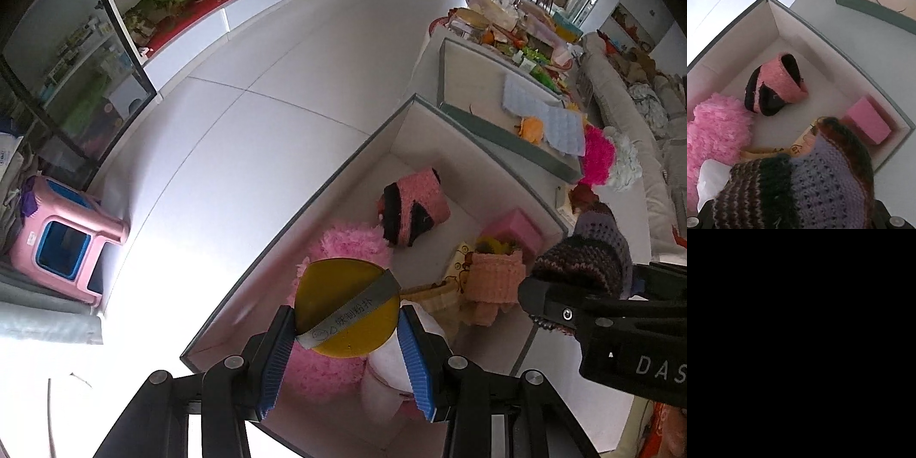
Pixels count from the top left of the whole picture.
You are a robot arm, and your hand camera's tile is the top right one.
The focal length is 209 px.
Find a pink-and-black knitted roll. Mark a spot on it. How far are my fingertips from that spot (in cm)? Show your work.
Where the fingertips would meet: at (796, 186), depth ≈ 12.9 cm
Pink-and-black knitted roll: at (776, 87), depth ≈ 23.1 cm
Ahead = object depth − fingertip depth = 23.1 − 12.9 = 10.2 cm
Right of the fingertips ≈ -2.2 cm
Down from the fingertips ≈ -8.3 cm
Distance = √(ahead² + right² + down²) = √(10.2² + (-2.2)² + (-8.3)²) = 13.3 cm
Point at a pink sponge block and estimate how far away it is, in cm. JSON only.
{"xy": [868, 119], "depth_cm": 19.9}
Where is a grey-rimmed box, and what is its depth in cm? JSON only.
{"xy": [906, 120], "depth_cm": 17.4}
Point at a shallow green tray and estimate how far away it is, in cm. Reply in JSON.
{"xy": [883, 10], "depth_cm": 25.4}
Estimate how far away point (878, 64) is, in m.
0.27
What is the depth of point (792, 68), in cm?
23.5
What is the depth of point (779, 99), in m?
0.24
